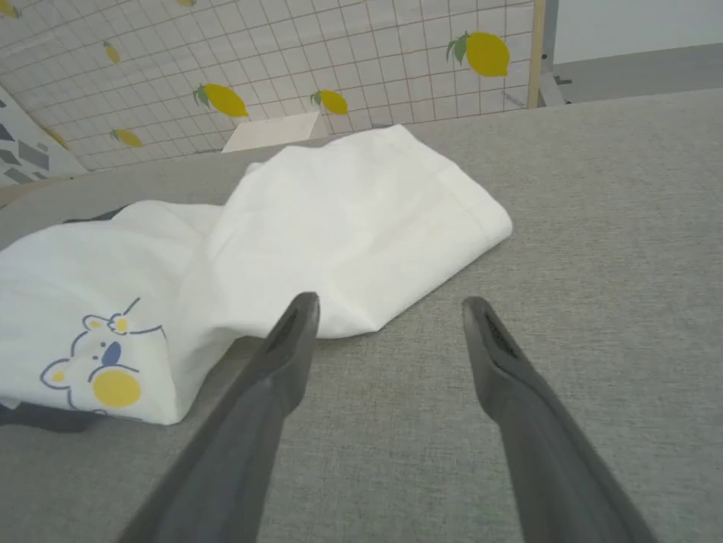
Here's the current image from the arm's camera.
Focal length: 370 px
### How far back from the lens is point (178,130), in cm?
96.1 centimeters.

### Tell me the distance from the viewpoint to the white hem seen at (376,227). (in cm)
Maybe 22.5 centimeters.

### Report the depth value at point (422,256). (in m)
0.204 meters or so.

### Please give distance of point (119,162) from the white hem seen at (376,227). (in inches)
Just about 45.0 inches.

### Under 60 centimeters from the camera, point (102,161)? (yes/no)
no

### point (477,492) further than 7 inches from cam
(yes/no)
no

